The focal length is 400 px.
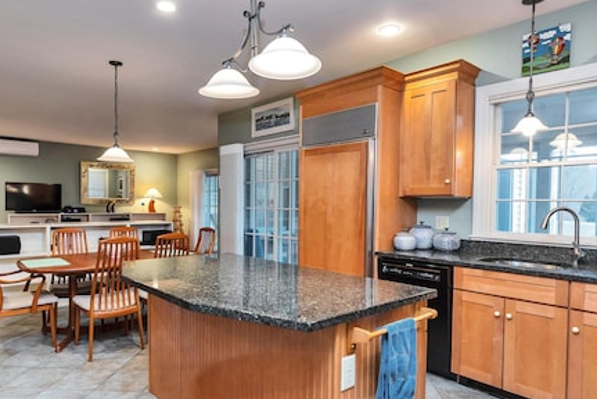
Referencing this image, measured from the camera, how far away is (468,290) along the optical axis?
268 cm

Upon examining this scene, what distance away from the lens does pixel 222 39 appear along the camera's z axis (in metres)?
3.26

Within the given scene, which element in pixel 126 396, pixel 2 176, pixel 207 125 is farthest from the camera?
pixel 2 176

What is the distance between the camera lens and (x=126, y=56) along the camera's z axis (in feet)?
11.7

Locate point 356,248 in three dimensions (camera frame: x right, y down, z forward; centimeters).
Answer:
(47, 40, 327)

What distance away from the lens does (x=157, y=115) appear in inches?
232

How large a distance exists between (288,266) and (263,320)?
1115mm

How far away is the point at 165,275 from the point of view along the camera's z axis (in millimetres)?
2022

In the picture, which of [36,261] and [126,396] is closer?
[126,396]

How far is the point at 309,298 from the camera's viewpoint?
154 centimetres

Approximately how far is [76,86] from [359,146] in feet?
10.9

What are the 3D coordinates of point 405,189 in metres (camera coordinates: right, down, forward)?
(0.86, -0.08, 3.29)

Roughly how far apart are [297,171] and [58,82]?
2.75 meters

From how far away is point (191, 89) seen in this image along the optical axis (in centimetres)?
460

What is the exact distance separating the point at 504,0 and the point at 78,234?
4663 millimetres

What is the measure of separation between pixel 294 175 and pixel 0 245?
3.46 m

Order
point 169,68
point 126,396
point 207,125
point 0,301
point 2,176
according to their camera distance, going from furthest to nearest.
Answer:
1. point 2,176
2. point 207,125
3. point 169,68
4. point 0,301
5. point 126,396

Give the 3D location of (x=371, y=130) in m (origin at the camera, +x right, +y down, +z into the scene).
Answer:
(0.58, -0.54, 3.22)

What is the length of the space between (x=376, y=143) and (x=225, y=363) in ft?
6.68

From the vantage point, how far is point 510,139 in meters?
3.16

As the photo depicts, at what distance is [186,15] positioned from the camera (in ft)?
9.33

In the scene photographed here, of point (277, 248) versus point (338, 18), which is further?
point (277, 248)

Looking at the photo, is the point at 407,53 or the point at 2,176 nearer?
the point at 407,53
